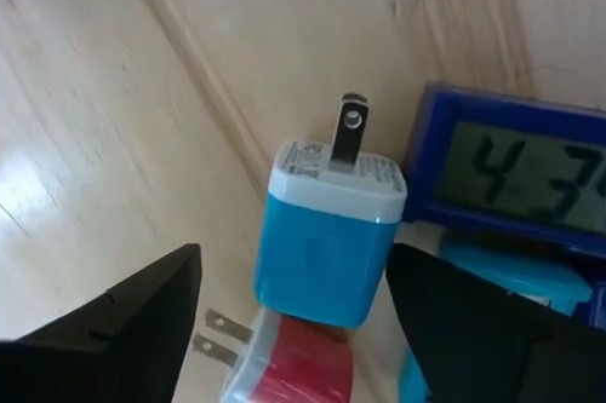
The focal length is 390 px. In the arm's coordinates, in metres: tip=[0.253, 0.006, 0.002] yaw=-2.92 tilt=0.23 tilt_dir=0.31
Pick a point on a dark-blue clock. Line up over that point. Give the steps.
Dark-blue clock: pixel (531, 185)
Where the gripper would land: (298, 257)
Offset right in the picture ≈ 0.056 m
Offset up in the picture ≈ 0.023 m
Picture right, in the arm's axes = (cos(yaw), sin(yaw)) = (cos(-2.92), sin(-2.92)) = (-0.976, -0.220)
Picture up, in the arm's axes = (-sin(yaw), cos(yaw)) = (0.220, -0.976)
Move = offset right · picture right + offset up · picture up = 0.056 · (-0.976, -0.220) + 0.023 · (0.220, -0.976) = (-0.050, -0.035) m
New position = tip + move = (0.253, 0.006) + (-0.050, -0.035) = (0.203, -0.029) m
Distance to move = √((-0.050)² + (-0.035)²) = 0.061 m
Lined up before moving (within 0.02 m)? 0.061 ≥ 0.02, so no
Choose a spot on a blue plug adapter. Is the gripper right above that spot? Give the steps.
Blue plug adapter: pixel (331, 240)
Where the gripper would land: (298, 257)
Offset right in the picture ≈ 0.009 m
Offset up in the picture ≈ 0.014 m
Picture right, in the arm's axes = (cos(yaw), sin(yaw)) = (cos(-2.92), sin(-2.92)) = (-0.976, -0.220)
Picture up, in the arm's axes = (-sin(yaw), cos(yaw)) = (0.220, -0.976)
Move = offset right · picture right + offset up · picture up = 0.009 · (-0.976, -0.220) + 0.014 · (0.220, -0.976) = (-0.006, -0.016) m
New position = tip + move = (0.253, 0.006) + (-0.006, -0.016) = (0.247, -0.010) m
Distance to move = √((-0.006)² + (-0.016)²) = 0.017 m
Lined up (within 0.02 m)? 0.017 < 0.02, so yes
